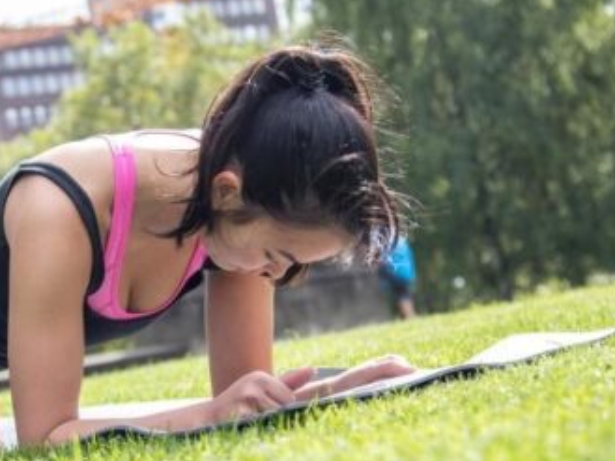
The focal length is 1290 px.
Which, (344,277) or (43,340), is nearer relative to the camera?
(43,340)

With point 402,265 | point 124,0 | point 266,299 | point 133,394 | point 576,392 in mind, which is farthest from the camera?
point 124,0

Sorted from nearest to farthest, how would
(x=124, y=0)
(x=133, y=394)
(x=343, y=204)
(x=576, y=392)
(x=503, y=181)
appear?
(x=576, y=392) → (x=343, y=204) → (x=133, y=394) → (x=503, y=181) → (x=124, y=0)

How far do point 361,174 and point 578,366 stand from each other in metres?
0.58

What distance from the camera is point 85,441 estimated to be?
8.34 ft

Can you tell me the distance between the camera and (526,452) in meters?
1.61

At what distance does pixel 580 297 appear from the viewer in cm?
653

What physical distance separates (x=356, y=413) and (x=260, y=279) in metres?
0.91

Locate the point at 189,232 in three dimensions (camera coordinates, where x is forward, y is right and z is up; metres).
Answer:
(2.74, -0.25, 0.00)

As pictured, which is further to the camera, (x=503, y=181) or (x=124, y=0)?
(x=124, y=0)

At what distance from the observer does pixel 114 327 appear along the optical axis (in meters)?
3.14

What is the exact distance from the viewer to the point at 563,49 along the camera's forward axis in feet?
59.0

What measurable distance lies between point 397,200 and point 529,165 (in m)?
16.4

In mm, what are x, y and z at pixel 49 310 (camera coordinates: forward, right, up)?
(2543, -516, -161)

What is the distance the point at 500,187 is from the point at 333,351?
1358cm

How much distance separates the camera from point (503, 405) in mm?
2189

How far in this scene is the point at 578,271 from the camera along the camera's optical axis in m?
19.2

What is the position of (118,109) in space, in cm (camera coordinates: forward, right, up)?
(2787, -410, 266)

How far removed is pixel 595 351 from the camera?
2915 mm

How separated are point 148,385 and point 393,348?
1308mm

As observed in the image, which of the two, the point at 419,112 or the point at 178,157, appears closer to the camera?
the point at 178,157

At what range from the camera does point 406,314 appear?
1192 cm

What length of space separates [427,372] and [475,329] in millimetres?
2424
